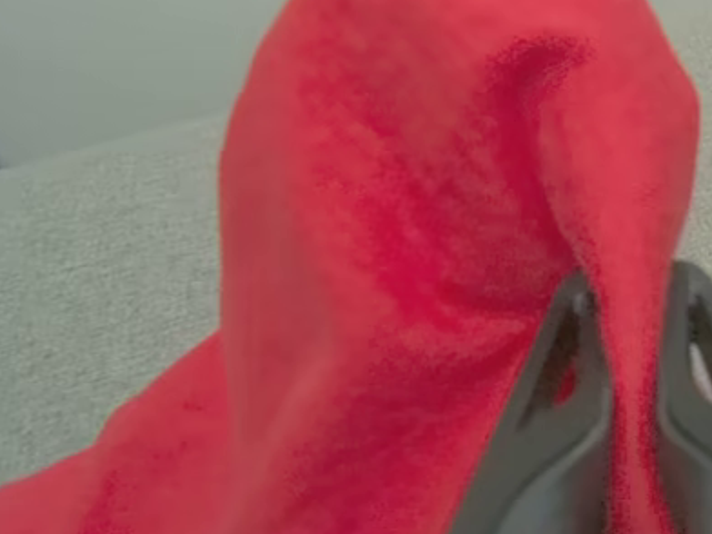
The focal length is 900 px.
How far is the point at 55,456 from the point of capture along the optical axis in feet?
0.900

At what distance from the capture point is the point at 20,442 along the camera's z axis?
28.1 cm

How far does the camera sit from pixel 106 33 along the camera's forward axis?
0.669m

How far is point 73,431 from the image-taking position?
0.278m

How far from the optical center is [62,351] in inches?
12.00

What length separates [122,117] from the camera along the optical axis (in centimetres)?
71.7

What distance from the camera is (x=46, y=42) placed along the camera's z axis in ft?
2.205

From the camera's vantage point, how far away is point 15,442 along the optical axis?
0.925 ft

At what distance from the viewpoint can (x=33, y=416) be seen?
0.943ft
